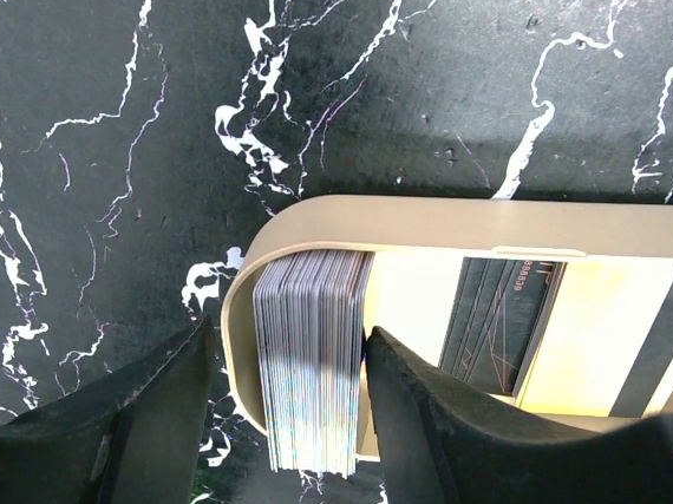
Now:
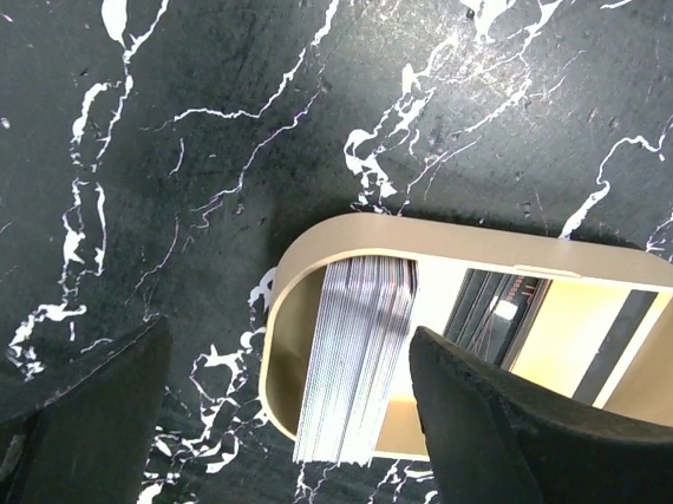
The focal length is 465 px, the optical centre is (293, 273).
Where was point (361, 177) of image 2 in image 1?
[245, 156]
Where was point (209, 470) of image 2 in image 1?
[211, 464]
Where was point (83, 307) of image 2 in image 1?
[44, 325]
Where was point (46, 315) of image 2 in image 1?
[19, 335]
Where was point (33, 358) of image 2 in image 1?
[25, 373]
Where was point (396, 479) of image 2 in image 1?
hidden
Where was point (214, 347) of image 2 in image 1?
hidden
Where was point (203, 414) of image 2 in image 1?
hidden
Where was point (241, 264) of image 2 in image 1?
[162, 267]
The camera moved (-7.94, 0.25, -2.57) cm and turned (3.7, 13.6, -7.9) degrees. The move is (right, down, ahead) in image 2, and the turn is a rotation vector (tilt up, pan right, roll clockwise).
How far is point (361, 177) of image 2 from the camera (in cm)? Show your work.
In image 1: (245, 156)
Lens distortion: small
Corrected for the turn = (245, 156) rotated by (-3.7, -13.6, 7.9) degrees = (146, 169)
Disparity in x = 146 − 361 = -215 px
Pixels from centre = 146 − 293 = -147 px
Depth = (focal length × move right − pixels from centre × move ahead) ÷ disparity = (465 × (-7.94) − (-147) × (-2.57)) ÷ (-215) = (-3692.1 − 377.79) ÷ (-215) = -4069.89 ÷ (-215) = 18.9 cm
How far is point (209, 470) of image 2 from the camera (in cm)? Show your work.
In image 1: (211, 464)
Lens distortion: small
Corrected for the turn = (211, 464) rotated by (-3.7, -13.6, 7.9) degrees = (54, 495)
Disparity in x = 54 − 209 = -155 px
Pixels from centre = 54 − 293 = -239 px
Depth = (focal length × move right − pixels from centre × move ahead) ÷ disparity = (465 × (-7.94) − (-239) × (-2.57)) ÷ (-155) = (-3692.1 − 614.23) ÷ (-155) = -4306.33 ÷ (-155) = 27.8 cm
